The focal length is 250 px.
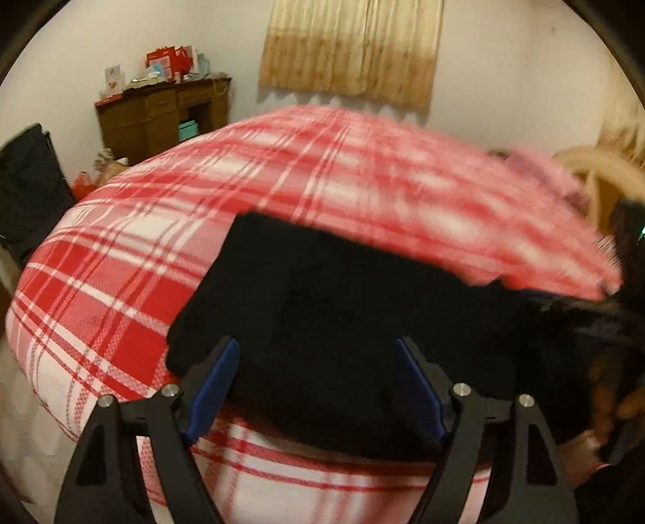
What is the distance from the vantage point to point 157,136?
45.34 inches

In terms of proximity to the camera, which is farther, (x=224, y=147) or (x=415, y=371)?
(x=224, y=147)

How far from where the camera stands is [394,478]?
0.088 m

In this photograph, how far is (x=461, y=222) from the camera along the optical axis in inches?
11.72

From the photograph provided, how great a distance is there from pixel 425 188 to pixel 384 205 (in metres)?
0.138

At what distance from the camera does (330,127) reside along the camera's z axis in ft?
1.908

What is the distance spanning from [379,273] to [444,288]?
55 mm

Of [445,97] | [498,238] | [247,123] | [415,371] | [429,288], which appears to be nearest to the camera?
[415,371]

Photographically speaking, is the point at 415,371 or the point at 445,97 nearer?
the point at 415,371

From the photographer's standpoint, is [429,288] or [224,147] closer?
[429,288]

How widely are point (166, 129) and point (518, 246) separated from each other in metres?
1.833

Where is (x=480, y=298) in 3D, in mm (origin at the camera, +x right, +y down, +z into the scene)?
(134, 19, 168)

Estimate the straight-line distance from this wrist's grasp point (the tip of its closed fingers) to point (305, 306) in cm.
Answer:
2.0

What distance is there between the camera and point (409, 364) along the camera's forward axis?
3.54 inches

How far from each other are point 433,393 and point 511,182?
953 millimetres

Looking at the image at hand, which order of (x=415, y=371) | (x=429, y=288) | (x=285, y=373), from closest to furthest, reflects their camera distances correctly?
1. (x=415, y=371)
2. (x=285, y=373)
3. (x=429, y=288)

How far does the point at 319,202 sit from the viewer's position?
0.267m

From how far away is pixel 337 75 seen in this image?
153.4 centimetres

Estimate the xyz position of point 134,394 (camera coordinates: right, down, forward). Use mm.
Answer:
(-97, 64, 96)

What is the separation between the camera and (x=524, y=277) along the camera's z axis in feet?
0.743

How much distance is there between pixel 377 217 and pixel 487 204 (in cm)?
29.1

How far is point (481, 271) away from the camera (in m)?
0.225

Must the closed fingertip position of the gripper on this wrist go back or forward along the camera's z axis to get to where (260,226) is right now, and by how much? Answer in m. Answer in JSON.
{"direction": "forward", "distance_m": 0.037}

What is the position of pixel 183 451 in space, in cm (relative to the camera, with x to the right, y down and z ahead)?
(-3.3, 4.4, 4.4)

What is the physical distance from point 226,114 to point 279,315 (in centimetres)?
241.6

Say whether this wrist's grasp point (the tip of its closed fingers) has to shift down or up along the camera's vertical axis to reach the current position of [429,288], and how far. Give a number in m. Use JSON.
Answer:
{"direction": "up", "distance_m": 0.025}

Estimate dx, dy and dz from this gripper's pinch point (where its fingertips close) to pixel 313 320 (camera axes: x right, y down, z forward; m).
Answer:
(-0.001, -0.011, 0.002)
